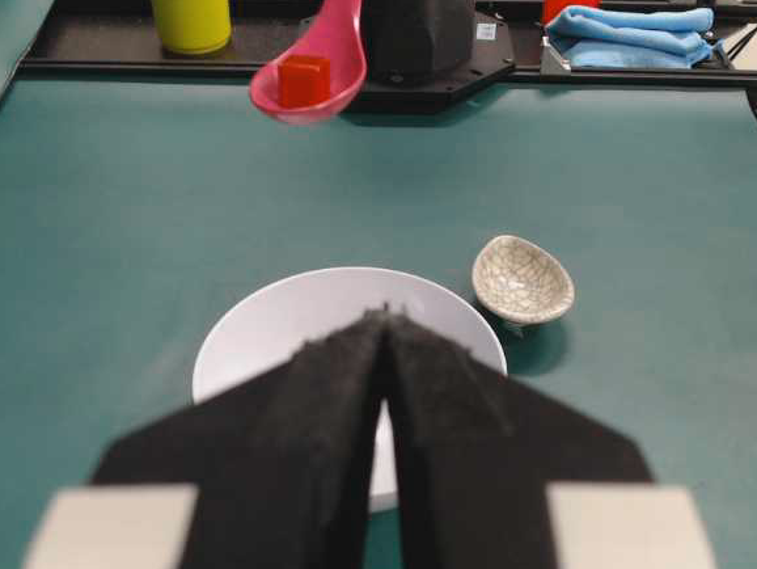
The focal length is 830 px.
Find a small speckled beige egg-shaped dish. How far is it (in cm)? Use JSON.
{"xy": [523, 277], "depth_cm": 49.0}
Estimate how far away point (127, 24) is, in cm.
84.4
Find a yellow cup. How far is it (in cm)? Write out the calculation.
Pixel: (190, 21)
Edges: (155, 26), (231, 26)
Span in the image = 231 - 155 = 76 px
True span ≈ 7.1 cm
Distance from the camera = focal length × true span / span in the image = 830 × 7.1 / 76 = 77.5 cm
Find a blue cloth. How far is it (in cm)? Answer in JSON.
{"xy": [634, 34], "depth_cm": 80.1}
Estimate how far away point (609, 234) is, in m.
0.561
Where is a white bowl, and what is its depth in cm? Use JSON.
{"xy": [275, 325], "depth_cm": 39.0}
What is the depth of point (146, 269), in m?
0.523
